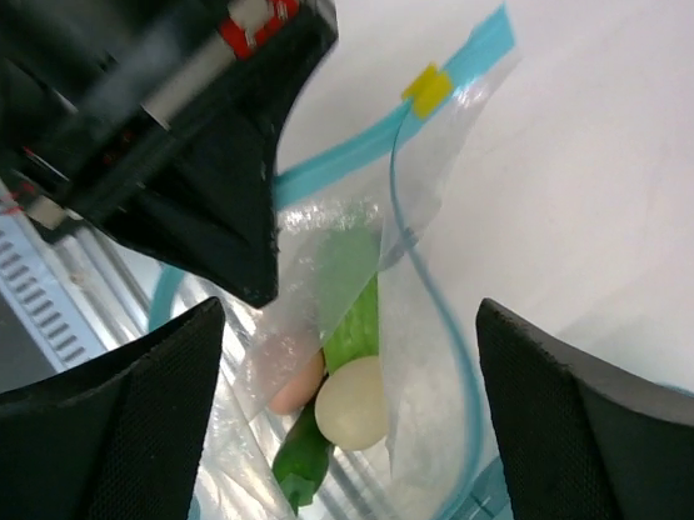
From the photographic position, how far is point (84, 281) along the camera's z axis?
0.383 metres

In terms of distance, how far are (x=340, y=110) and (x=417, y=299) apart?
17.1cm

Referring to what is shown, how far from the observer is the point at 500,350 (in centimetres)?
12.1

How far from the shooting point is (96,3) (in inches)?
5.03

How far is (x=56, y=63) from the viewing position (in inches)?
5.32

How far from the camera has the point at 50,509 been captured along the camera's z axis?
0.066 m

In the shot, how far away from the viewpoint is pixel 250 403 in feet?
1.224

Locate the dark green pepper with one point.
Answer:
[304,458]

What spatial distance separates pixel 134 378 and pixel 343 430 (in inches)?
9.43

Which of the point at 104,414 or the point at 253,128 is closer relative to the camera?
the point at 104,414

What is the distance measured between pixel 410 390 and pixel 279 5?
335 mm

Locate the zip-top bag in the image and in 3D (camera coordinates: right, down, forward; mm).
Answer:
(430, 350), at (70, 76, 408)

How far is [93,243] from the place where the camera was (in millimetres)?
385

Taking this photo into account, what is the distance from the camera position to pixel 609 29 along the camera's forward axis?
17.40 inches

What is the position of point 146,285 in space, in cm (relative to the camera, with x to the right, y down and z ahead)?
(-16.0, 2.1, 39.0)

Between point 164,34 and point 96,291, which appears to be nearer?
point 164,34

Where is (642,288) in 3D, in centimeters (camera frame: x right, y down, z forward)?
(26.4, 2.5, 43.2)

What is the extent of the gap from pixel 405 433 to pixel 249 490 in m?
0.134

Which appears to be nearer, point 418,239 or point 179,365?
point 179,365
